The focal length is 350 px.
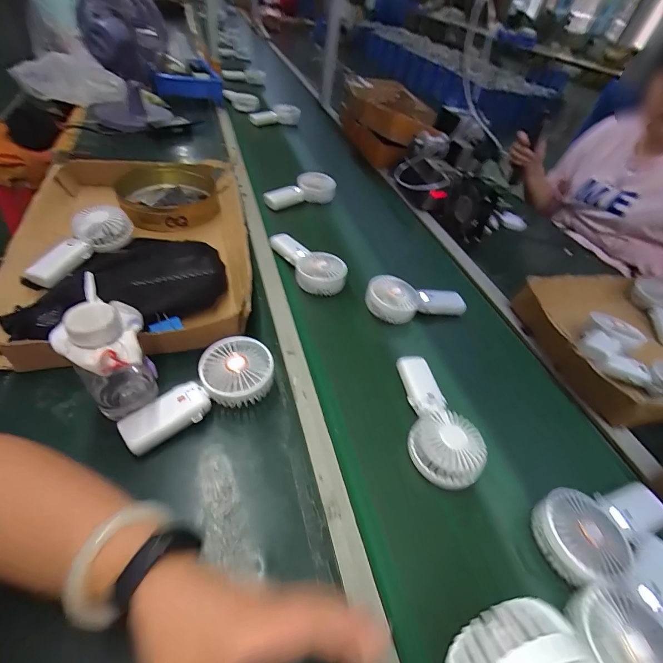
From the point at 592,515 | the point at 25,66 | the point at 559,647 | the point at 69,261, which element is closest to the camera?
the point at 559,647

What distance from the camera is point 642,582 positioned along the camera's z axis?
0.357m

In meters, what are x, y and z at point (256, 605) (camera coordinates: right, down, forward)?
(-0.047, 0.173, 0.222)

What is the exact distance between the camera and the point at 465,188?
837 millimetres

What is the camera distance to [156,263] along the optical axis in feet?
1.691

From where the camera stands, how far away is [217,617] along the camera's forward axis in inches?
8.45

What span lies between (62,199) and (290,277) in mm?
466

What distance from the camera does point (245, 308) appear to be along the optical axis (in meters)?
0.490

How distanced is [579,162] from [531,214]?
19.1 centimetres

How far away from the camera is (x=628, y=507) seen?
41.0 centimetres

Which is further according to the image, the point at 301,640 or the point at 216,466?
the point at 216,466

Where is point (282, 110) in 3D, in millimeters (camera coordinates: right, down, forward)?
(-158, -711, 1134)

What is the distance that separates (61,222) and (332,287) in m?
0.595

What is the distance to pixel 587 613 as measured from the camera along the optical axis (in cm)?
32.5

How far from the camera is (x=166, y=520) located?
26.8 cm

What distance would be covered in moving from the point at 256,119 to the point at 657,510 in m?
1.355

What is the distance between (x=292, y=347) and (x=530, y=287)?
45.5 centimetres

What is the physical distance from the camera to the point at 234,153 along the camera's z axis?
96.2 centimetres

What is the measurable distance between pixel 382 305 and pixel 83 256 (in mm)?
474

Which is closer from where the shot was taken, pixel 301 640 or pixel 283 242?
pixel 301 640

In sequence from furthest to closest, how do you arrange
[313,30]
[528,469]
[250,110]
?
[313,30]
[250,110]
[528,469]

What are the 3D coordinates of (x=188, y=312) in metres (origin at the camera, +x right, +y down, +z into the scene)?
(-0.207, -0.027, 0.509)

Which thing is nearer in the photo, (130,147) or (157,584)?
(157,584)
